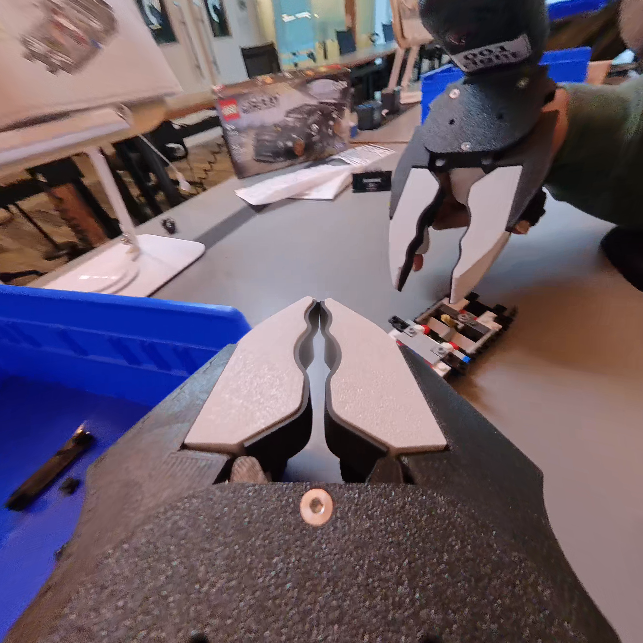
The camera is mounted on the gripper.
est. distance the surface at (606, 487) to the surface at (215, 56): 624.2 centimeters.
the dark toy-car box seen at (285, 128) depth estimate: 54.4 centimeters.
spatial distance the surface at (115, 513) to the dark toy-car box seen at (285, 128): 65.2 centimeters.
which farther the blue bin seen at (122, 323) or the chassis seen at (452, 330): The chassis.
farther object (the surface at (215, 56) | the open instruction booklet seen at (80, 52)): The surface at (215, 56).
the blue bin seen at (122, 323) to the surface at (234, 313) straight line: 7.4 centimeters.
the surface at (605, 454) distance from viewpoint: 14.9 centimeters.
camera-to-surface at (15, 335) distance: 19.1 centimeters.
